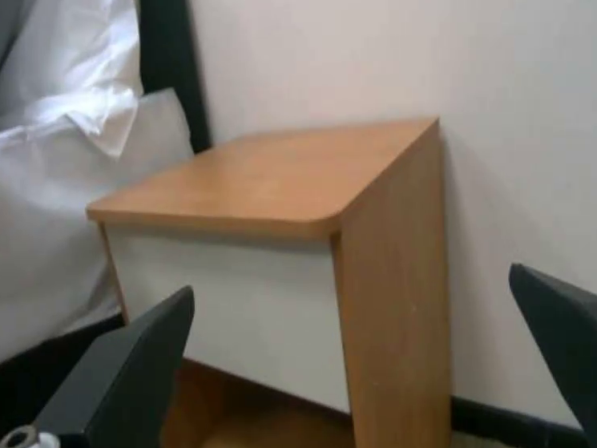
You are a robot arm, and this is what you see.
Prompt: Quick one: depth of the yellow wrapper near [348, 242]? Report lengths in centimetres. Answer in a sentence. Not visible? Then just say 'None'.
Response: None

Prompt: does the table near [273, 175] exceed 20 cm in distance from the camera
Not visible? Then just say 'None'.
Response: Yep

Prompt: Not the pixel distance, the real one: how far is the spot at [77, 147] from the spot at [249, 343]? Report lengths in centimetres. Tell me briefly.
Response: Best guess: 37.8 cm.

Prompt: What's the camera's distance to the spot at [566, 42]? Report lengths in centimetres. Answer in a sentence.
Response: That's 45.7 cm.

